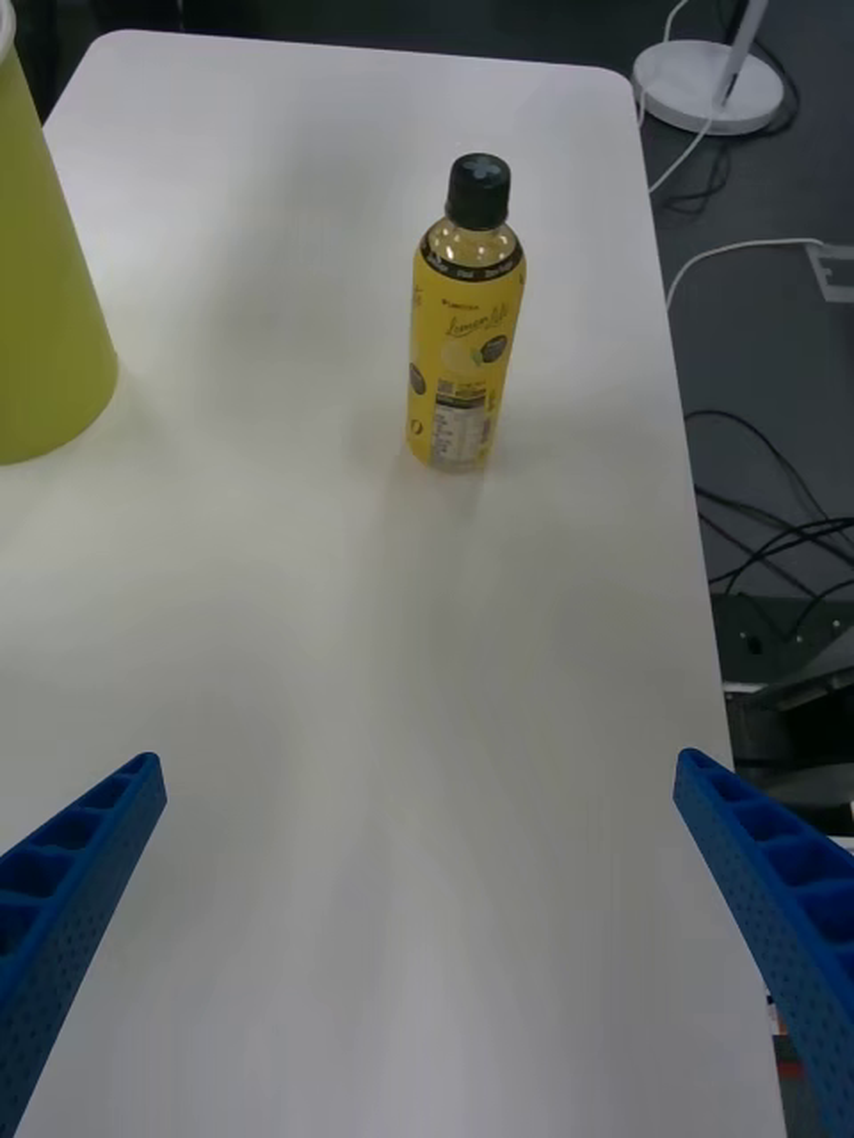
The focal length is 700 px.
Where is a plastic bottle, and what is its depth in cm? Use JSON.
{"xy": [467, 322], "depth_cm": 36.2}
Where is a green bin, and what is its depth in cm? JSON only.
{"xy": [36, 304], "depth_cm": 41.2}
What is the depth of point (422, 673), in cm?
41.5
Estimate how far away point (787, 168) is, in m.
2.069
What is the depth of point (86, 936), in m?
0.127
